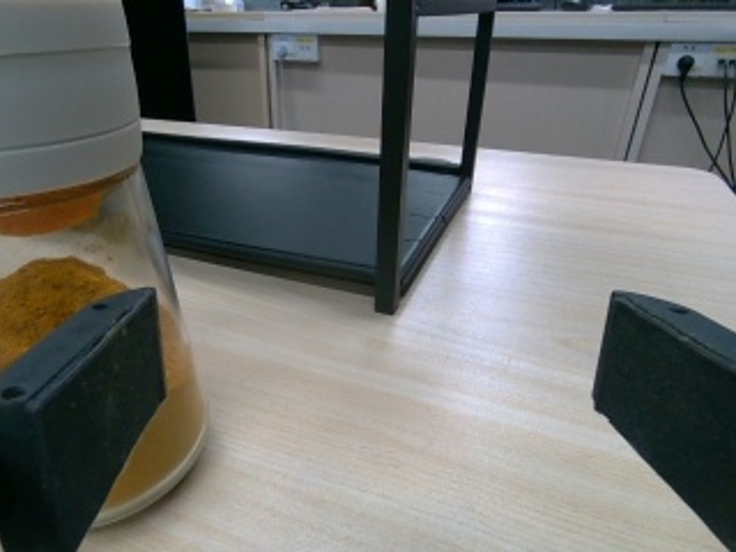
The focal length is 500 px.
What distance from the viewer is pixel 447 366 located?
0.268 metres

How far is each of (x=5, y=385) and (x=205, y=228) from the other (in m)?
0.344

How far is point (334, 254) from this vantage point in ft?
1.160

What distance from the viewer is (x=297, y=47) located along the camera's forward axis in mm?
1610

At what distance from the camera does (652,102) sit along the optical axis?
4.401ft

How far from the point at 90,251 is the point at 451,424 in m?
0.168

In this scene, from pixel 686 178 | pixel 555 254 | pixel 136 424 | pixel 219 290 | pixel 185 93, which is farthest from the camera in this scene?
pixel 185 93

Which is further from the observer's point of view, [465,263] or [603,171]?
[603,171]

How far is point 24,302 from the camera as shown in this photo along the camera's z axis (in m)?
0.126

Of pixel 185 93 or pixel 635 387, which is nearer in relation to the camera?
pixel 635 387

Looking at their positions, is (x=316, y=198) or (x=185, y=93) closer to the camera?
(x=316, y=198)

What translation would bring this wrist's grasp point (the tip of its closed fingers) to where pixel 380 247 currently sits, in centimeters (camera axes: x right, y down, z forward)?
(0.7, -2.3, 17.6)

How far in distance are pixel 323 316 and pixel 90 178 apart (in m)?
0.191

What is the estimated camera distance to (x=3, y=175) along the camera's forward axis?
11.3 centimetres

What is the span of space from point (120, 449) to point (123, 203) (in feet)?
0.278

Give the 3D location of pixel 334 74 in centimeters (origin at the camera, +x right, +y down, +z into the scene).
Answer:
(-11.0, -65.2, 161.7)

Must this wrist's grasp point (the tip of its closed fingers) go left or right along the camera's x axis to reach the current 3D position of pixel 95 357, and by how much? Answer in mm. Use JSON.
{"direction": "left", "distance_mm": 40}

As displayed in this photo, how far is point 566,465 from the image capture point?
0.214 metres

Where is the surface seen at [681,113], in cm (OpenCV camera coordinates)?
(80.5, -41.8, 134.8)

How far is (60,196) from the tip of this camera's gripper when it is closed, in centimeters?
8.5

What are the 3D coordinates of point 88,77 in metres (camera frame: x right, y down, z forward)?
(-0.070, -0.050, 0.119)

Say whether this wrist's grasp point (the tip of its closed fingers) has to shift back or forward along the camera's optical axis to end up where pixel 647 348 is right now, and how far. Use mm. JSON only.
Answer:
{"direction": "back", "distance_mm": 25}

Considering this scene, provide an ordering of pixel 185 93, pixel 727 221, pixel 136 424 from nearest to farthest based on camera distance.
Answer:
pixel 136 424, pixel 727 221, pixel 185 93

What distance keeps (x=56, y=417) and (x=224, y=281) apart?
285 mm

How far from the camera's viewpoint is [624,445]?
8.91 inches

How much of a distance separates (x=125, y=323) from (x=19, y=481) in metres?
0.028

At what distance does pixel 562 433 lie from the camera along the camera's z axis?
0.756 ft
